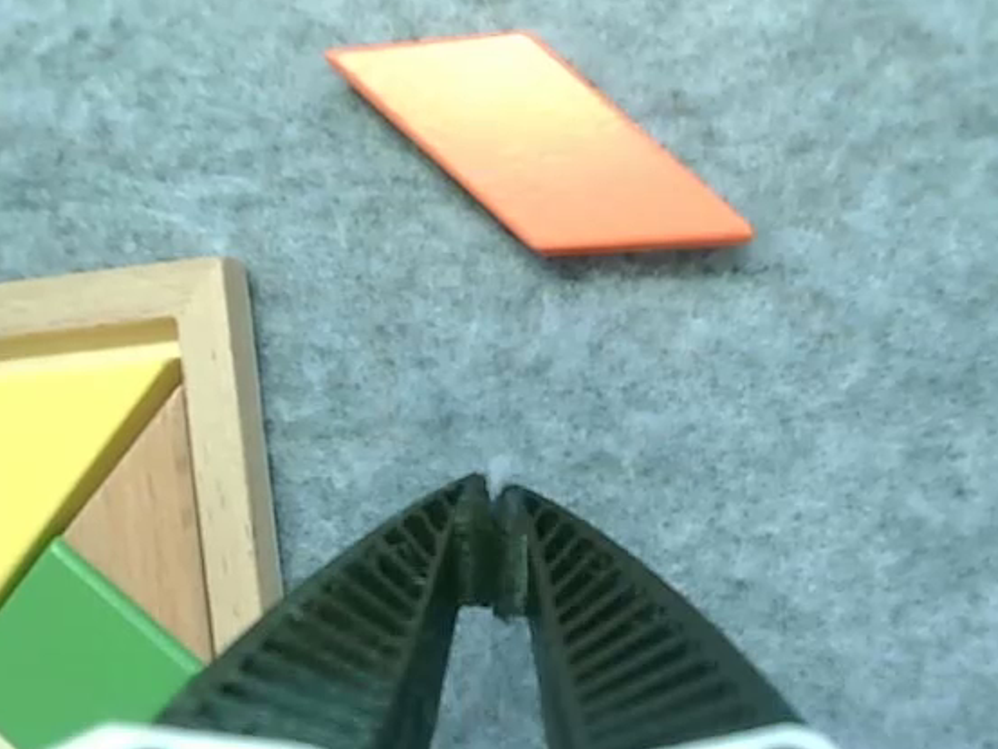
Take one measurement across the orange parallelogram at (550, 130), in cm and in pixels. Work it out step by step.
True size: about 2.6 cm
Endpoints: (484, 207), (591, 85)
Size in the image = sqrt((591 - 484)^2 + (207 - 85)^2) = 162 px
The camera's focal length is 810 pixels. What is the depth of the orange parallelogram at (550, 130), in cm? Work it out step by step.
Depth = focal length * true size / size in the image = 810 * 2.6 / 162 = 13.0 cm
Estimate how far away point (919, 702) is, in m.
0.136
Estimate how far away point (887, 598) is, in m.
0.136
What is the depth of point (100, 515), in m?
0.141
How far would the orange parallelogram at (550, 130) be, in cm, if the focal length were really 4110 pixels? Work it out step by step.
Depth = focal length * true size / size in the image = 4110 * 2.6 / 162 = 66.0 cm
